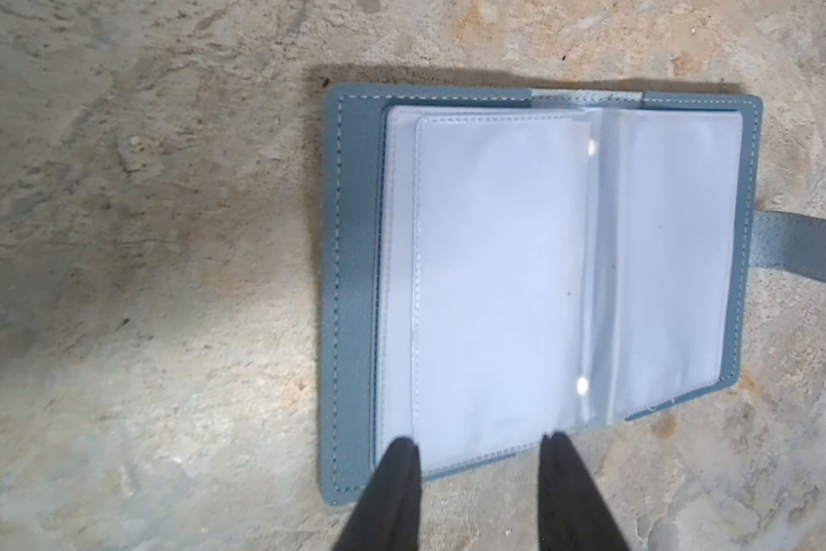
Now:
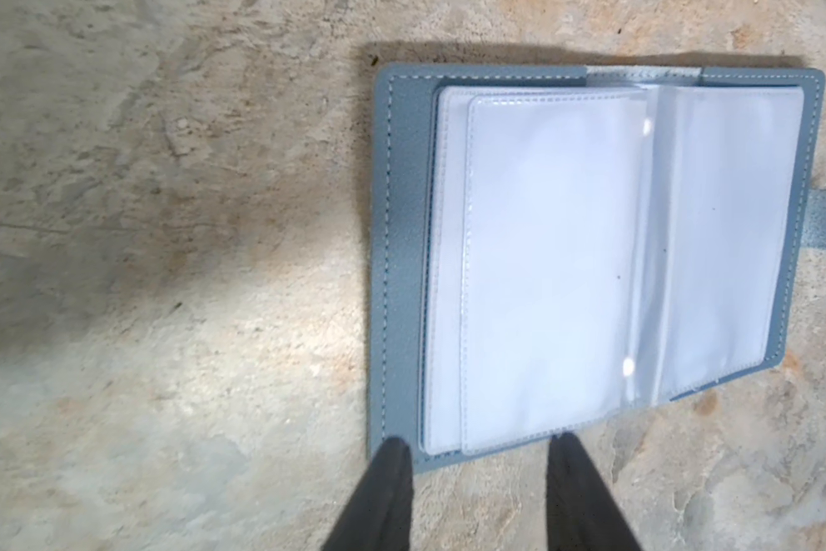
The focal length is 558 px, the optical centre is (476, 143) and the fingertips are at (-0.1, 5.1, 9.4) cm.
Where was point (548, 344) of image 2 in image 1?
[500, 361]
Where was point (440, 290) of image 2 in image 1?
[390, 306]
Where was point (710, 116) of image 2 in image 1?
[653, 137]
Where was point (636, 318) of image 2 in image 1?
[588, 336]
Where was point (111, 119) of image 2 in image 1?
[63, 135]
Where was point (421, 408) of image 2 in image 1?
[373, 428]
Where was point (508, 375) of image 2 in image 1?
[461, 393]
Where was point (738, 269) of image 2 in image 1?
[688, 288]
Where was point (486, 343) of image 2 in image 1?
[438, 360]
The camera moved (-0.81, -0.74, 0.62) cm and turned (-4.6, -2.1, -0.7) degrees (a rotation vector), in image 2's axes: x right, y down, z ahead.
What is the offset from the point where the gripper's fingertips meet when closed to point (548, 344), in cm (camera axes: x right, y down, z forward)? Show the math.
Match in image 1: (500, 361)
Lens distortion: small
Without the rotation = (500, 361) rotated by (4.6, 2.1, 0.7) degrees = (517, 312)
Shift in y = 312 - 344 = -32 px
Pixels from centre = 312 - 143 = 169 px
Depth = (focal length * move down - pixels from centre * move ahead) / shift = (558 * (-0.74) - 169 * 0.62) / (-32) = (-412.92 - 104.78) / (-32) = -517.7 / (-32) = 16.2 cm
Right of the camera ≈ 2.1 cm
Down from the camera ≈ 5.4 cm
From the fingertips = (right, down, depth) - fingertips = (2.1, 5.4, 16.2) - (-0.1, 5.1, 9.4) = (2.2, 0.3, 6.8) cm
Is that point where the fingertips would close? no
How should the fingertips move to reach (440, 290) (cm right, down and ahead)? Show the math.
Match in image 1: (390, 306)
Lens distortion: small
Without the rotation = (390, 306) rotated by (4.6, 2.1, 0.7) degrees = (411, 257)
Shift in y = 257 - 290 = -33 px
Pixels from centre = 257 - 143 = 114 px
Depth = (focal length * move down - pixels from centre * move ahead) / shift = (558 * (-0.74) - 114 * 0.62) / (-33) = (-412.92 - 70.68) / (-33) = -483.6 / (-33) = 14.7 cm
Right of the camera ≈ -1.0 cm
Down from the camera ≈ 3.6 cm
From the fingertips = (right, down, depth) - fingertips = (-1.0, 3.6, 14.7) - (-0.1, 5.1, 9.4) = (-0.9, -1.5, 5.3) cm
Is that point where the fingertips would close? no
